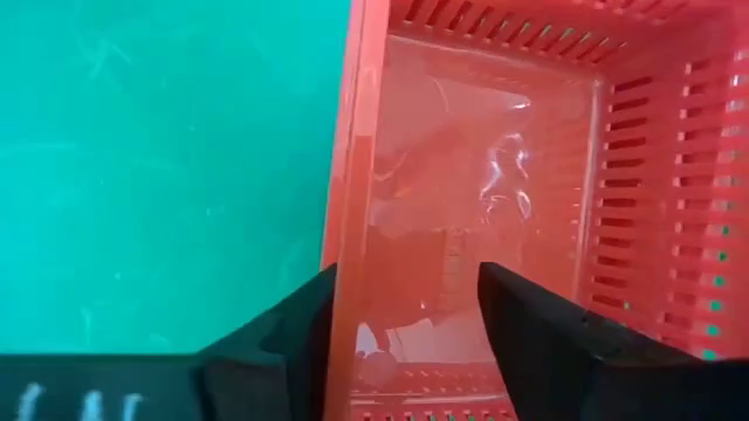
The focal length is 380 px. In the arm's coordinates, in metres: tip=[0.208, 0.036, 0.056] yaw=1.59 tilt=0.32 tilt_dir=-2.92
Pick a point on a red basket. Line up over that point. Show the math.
Red basket: pixel (542, 142)
Where the gripper would land: (410, 252)
Offset right in the image ≈ 0.057 m
Offset up in the image ≈ 0.046 m
Image right, in the arm's axes = (cos(yaw), sin(yaw)) = (cos(1.59), sin(1.59)) = (-0.019, 1.000)
Image up, in the arm's axes = (-sin(yaw), cos(yaw)) = (-1.000, -0.019)
Move = offset right × image right + offset up × image up = 0.057 × (-0.019, 1.000) + 0.046 × (-1.000, -0.019) = (-0.047, 0.056) m
Target = tip + move = (0.208, 0.036) + (-0.047, 0.056) = (0.161, 0.092) m
Length of the move = √((-0.047)² + 0.056²) = 0.073 m
Lined up before the move (within 0.02 m)? 0.073 ≥ 0.02, so no
